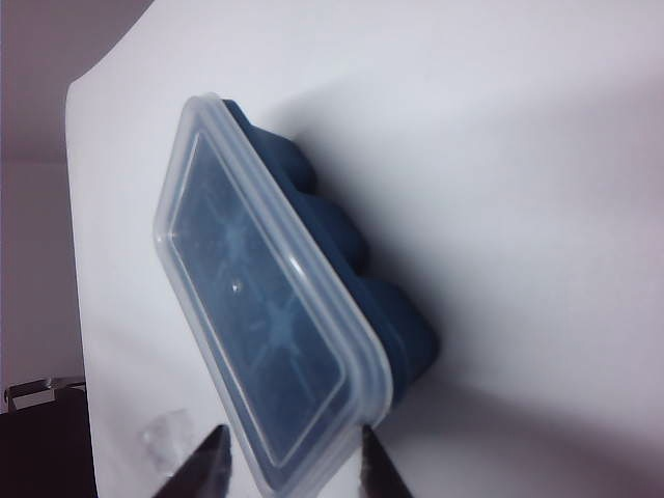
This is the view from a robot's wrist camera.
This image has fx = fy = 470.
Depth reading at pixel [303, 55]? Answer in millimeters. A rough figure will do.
It's roughly 178 millimetres from the lens.
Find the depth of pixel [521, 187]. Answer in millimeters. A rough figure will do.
Its depth is about 111 millimetres.
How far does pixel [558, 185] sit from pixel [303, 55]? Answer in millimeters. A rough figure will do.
About 113 millimetres apart.
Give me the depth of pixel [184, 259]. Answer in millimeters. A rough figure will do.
Looks like 181 millimetres.
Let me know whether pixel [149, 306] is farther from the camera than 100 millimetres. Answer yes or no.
Yes.
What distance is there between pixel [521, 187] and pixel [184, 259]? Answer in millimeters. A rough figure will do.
Roughly 125 millimetres.
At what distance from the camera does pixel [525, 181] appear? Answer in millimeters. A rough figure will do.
The depth is 110 millimetres.
